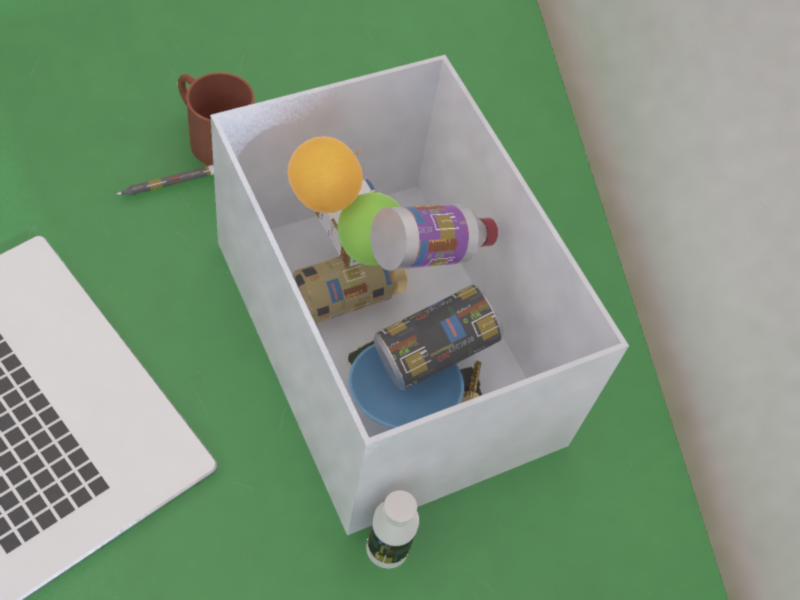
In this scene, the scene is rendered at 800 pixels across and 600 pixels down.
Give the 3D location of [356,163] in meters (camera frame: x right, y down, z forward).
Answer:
(-0.043, -0.136, 1.042)

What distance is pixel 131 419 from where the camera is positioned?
42.39 inches

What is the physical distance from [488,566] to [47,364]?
502mm

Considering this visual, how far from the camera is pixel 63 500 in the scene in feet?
3.36

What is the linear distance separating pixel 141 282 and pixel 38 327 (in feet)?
0.40

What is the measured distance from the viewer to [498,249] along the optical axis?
1.13m

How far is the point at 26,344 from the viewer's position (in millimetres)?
1108

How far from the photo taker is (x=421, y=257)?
3.321 feet

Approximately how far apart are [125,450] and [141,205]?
31.8 centimetres

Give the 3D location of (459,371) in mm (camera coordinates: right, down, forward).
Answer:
(63, 75, 1102)

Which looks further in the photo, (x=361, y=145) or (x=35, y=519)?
(x=361, y=145)

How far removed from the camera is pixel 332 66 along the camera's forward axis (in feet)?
4.55

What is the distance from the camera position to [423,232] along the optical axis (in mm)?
1004

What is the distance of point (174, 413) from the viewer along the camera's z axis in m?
1.09

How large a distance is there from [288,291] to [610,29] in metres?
0.63

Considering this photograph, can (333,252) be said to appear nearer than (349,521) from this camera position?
No

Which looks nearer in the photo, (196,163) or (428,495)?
(428,495)
